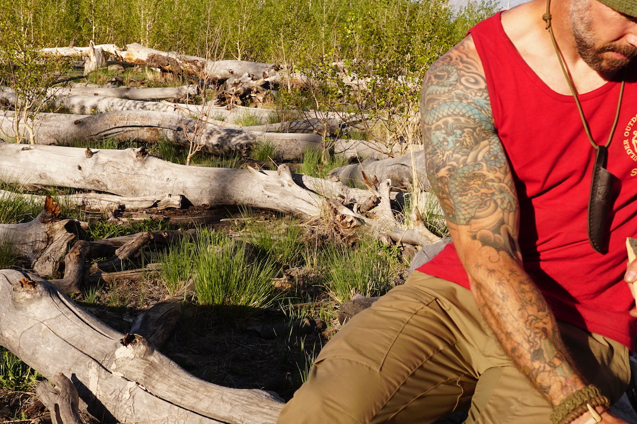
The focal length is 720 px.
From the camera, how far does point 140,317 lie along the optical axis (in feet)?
13.3

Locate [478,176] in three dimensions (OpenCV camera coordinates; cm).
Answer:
(51, -12, 232)

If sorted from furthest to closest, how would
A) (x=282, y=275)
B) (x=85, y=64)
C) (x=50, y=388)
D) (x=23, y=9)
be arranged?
(x=85, y=64) > (x=23, y=9) > (x=282, y=275) > (x=50, y=388)

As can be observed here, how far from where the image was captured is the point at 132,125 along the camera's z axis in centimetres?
888

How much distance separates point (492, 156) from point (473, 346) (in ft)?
2.16

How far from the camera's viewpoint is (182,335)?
4.30 m

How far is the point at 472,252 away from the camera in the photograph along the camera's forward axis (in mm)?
2312

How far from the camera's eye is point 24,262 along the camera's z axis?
17.4ft

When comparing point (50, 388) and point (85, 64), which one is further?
point (85, 64)

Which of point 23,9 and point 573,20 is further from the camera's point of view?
point 23,9

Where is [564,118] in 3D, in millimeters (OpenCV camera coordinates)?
(800, -305, 2342)

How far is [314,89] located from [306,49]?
8.63ft

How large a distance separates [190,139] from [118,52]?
896cm

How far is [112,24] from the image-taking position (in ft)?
61.4

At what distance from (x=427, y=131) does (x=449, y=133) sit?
87 millimetres

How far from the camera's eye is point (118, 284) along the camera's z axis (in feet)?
16.3

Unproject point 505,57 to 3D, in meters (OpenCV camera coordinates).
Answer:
(0.62, -0.51, 2.38)

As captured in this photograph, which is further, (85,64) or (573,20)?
(85,64)

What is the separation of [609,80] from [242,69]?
11.4 meters

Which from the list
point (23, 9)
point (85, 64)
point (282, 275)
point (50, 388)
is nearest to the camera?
point (50, 388)

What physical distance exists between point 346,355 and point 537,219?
0.80m

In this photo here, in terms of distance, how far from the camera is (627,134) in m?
2.39

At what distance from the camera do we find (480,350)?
96.5 inches
